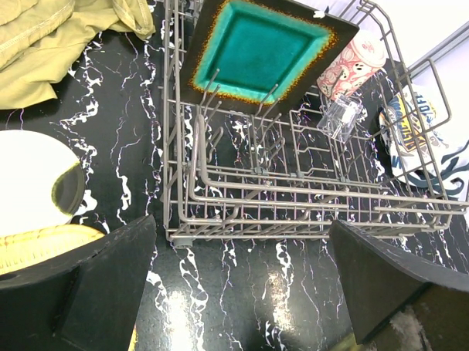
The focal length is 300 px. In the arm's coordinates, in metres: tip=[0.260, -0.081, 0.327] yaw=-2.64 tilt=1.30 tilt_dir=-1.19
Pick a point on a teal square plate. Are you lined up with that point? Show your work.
Teal square plate: at (263, 43)
Where the gripper would land if lowered straight down: (152, 284)
Error right in the picture: about 0.082 m
Error up in the picture: about 0.307 m
Picture right, in the arm's axes = (cos(yaw), sin(yaw)) = (cos(-2.64), sin(-2.64)) = (-0.877, -0.481)
Picture up, in the arm's axes = (-sin(yaw), cos(yaw)) = (0.481, -0.877)
Move = error right * picture right + error up * picture up = 0.082 * (-0.877, -0.481) + 0.307 * (0.481, -0.877) = (0.076, -0.309) m
New position = tip + move = (0.260, -0.081) + (0.076, -0.309) = (0.336, -0.390) m
Distance to move = sqrt(0.076^2 + (-0.309)^2) = 0.318 m
Lined up (within 0.02 m)? 0.318 >= 0.02, so no
